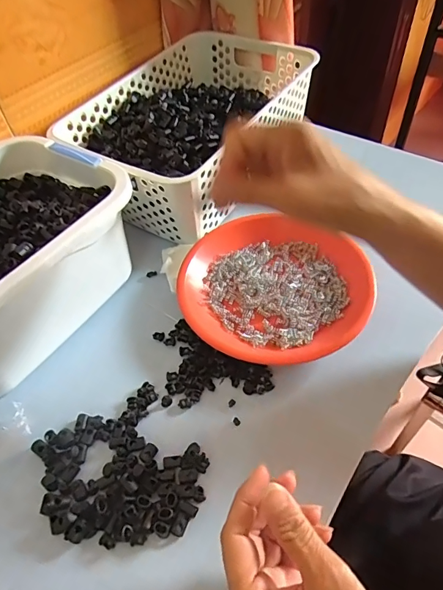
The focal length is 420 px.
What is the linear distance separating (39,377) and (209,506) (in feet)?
0.662

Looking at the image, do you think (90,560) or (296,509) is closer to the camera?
(296,509)

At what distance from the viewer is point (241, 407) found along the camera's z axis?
0.370 metres

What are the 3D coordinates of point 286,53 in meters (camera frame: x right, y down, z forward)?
(0.085, -0.318, 0.549)

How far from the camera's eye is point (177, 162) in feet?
1.519

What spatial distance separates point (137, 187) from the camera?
0.445 meters

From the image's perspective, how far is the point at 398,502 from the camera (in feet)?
1.453

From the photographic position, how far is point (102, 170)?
411 mm

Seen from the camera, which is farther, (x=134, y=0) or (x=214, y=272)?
(x=134, y=0)

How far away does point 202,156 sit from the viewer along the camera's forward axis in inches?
18.72

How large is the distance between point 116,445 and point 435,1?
1557 millimetres

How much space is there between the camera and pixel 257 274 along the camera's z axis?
0.454m

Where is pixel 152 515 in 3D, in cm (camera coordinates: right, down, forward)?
(-5.2, 16.4, 31.0)

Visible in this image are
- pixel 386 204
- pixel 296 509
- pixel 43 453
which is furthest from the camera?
pixel 43 453

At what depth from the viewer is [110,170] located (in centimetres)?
40.8

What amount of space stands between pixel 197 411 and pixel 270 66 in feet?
1.604

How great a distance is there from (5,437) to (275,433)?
0.230 metres

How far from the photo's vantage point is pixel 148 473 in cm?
32.8

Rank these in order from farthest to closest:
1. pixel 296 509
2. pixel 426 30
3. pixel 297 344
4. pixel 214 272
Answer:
pixel 426 30
pixel 214 272
pixel 297 344
pixel 296 509

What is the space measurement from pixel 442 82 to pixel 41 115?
5.238 ft

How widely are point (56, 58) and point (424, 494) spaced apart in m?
0.630

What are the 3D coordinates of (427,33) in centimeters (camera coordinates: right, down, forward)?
(68.3, -86.8, 138.5)

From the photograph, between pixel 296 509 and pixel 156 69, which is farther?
pixel 156 69
